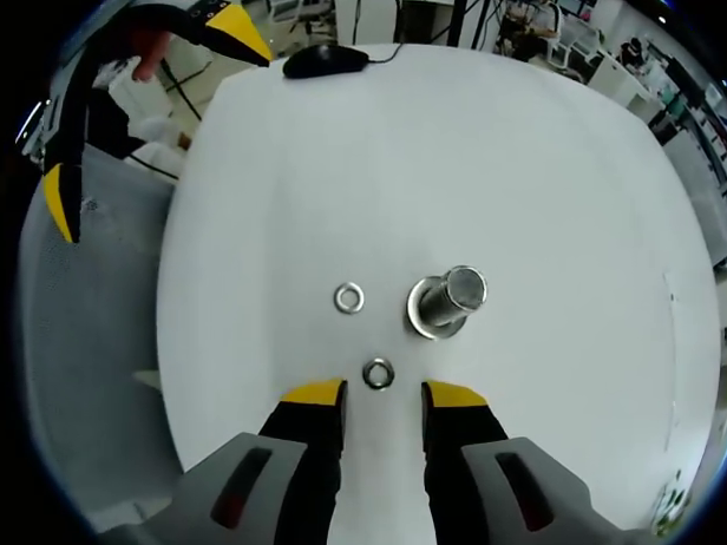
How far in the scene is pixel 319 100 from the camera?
0.735 ft

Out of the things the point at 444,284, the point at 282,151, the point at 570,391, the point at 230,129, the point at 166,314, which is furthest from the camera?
the point at 230,129

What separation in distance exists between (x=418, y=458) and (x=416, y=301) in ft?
0.332

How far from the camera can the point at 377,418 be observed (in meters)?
0.133

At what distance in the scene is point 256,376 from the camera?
0.471ft

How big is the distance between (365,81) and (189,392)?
35.4cm

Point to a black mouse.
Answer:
(327, 59)

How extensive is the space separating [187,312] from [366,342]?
0.463 feet

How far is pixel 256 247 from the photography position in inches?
6.76

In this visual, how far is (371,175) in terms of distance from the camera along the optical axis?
0.186 meters

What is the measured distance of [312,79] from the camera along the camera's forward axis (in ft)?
0.794

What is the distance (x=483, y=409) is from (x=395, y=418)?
7.2cm

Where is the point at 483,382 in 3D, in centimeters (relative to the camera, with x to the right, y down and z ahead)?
(7.5, 7.0, 13.5)

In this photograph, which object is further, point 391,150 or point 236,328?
point 391,150

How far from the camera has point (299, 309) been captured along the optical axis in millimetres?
156

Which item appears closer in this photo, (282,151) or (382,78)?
(282,151)

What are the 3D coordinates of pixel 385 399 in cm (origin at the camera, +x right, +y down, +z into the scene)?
(1.3, 7.6, 13.6)

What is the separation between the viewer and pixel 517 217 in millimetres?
170
